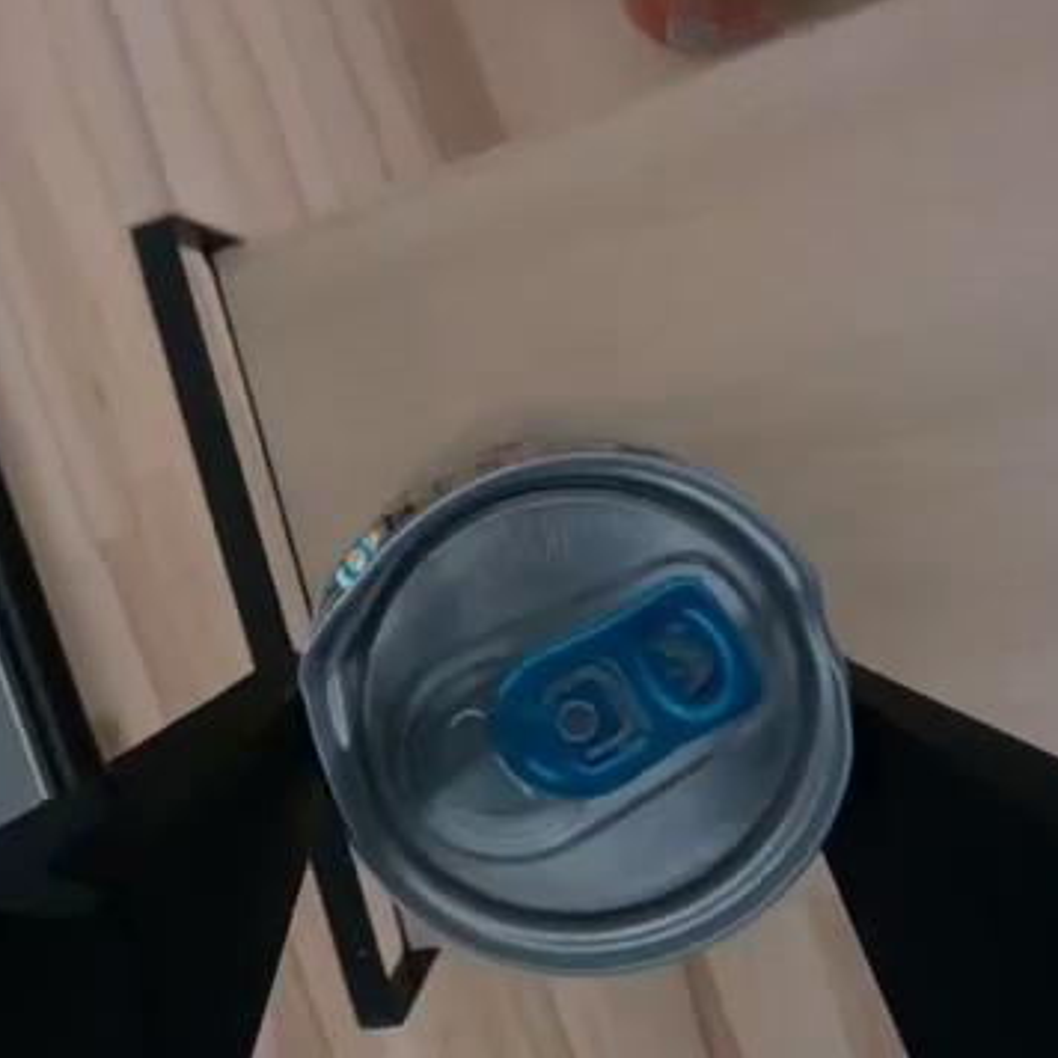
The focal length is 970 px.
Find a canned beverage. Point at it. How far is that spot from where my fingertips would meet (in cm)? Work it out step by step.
Where the fingertips would meet: pixel (571, 702), depth ≈ 11.0 cm
Canned beverage: pixel (572, 676), depth ≈ 8.7 cm
Ahead = object depth - fingertip depth = 8.7 - 11.0 = -2.3 cm
Right of the fingertips ≈ -0.2 cm
Down from the fingertips ≈ -0.6 cm
Distance = √(ahead² + right² + down²) = √((-2.3)² + (-0.2)² + (-0.6)²) = 2.4 cm
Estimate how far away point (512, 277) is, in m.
0.227
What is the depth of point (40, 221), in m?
0.415
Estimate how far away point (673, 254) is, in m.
0.217
